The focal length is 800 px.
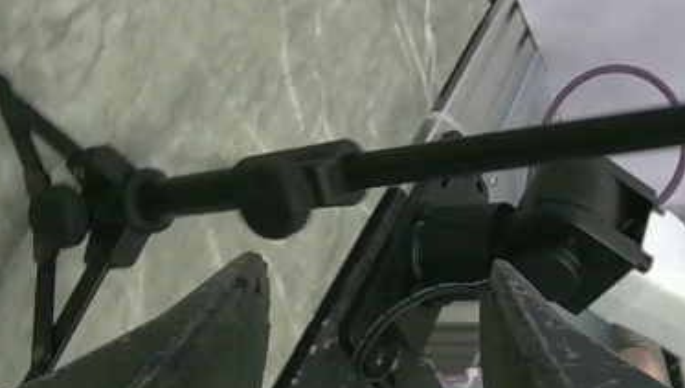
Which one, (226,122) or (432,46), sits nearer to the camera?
(226,122)

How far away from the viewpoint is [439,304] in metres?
0.524

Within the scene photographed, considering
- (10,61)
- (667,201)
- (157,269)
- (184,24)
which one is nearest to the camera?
(10,61)

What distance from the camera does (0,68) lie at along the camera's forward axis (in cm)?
31.5

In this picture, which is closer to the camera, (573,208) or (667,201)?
(573,208)

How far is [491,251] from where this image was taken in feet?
1.543

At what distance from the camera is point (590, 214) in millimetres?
428

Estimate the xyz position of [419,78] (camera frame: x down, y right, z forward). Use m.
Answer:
(-0.083, 0.057, 0.566)

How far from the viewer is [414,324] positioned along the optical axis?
0.507 m

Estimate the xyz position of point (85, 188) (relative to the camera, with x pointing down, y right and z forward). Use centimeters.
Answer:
(-0.2, -8.3, 26.6)

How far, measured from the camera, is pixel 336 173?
0.212 m

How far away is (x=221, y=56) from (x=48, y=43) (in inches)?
3.80

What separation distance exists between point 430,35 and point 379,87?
3.43 inches

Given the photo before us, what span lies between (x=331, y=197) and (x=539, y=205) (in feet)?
0.837

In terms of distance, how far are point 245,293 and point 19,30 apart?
0.241m

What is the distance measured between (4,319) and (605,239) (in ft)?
0.960

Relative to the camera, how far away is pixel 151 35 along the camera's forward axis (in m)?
0.375

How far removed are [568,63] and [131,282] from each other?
0.511 m

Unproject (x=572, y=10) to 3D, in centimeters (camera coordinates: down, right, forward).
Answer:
(-16.4, 20.6, 69.2)

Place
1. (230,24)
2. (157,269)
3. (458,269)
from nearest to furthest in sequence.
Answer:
1. (157,269)
2. (230,24)
3. (458,269)

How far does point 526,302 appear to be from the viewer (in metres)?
0.115

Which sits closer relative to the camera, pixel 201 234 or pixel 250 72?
pixel 201 234

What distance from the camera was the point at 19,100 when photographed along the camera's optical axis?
0.315 metres
